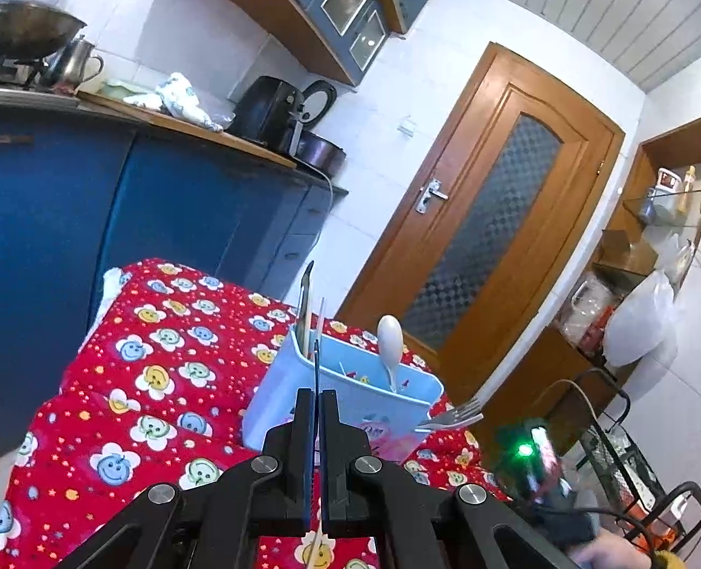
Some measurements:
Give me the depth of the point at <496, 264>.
The depth is 150.4 cm.
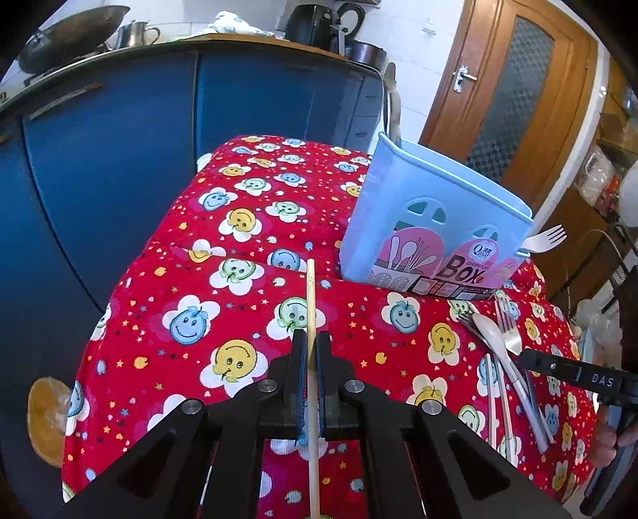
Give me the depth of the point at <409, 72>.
The depth is 99.0 cm.
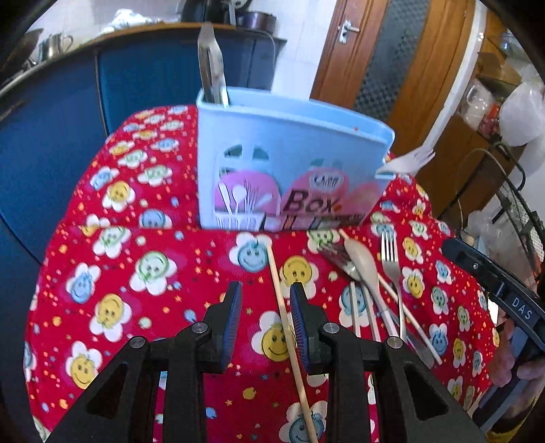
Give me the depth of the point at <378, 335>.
The depth is 14.4 cm.
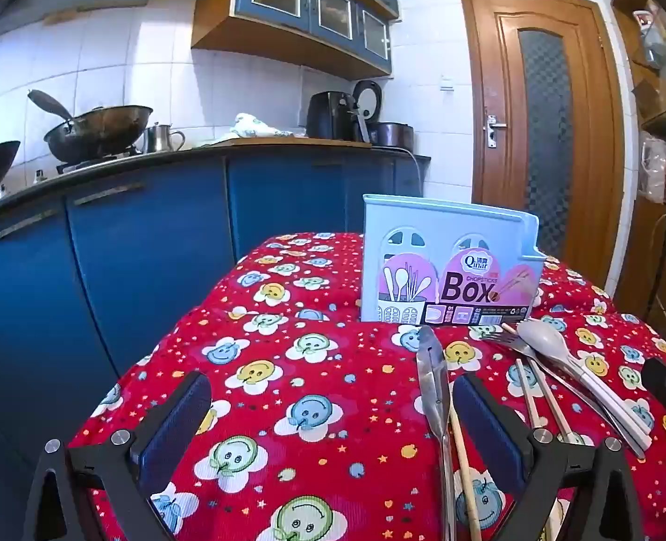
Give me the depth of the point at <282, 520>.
The depth is 9.4 cm.
